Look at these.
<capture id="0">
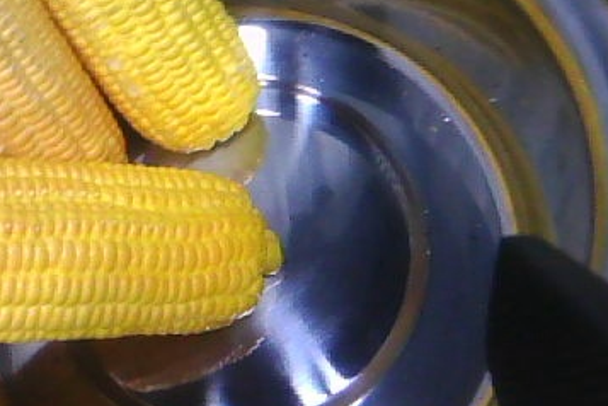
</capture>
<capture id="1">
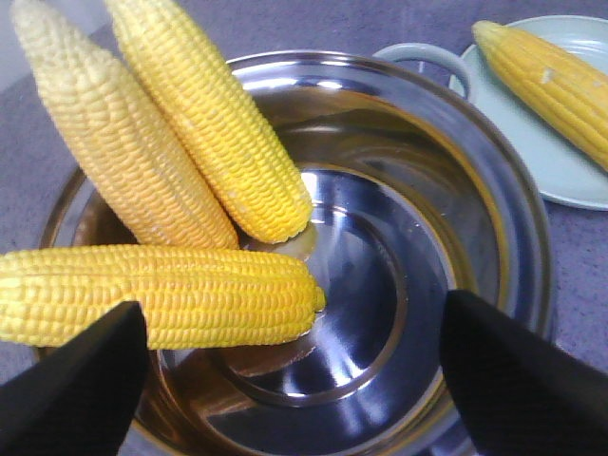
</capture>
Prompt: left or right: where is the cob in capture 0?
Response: Left.

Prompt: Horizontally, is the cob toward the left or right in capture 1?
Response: Left.

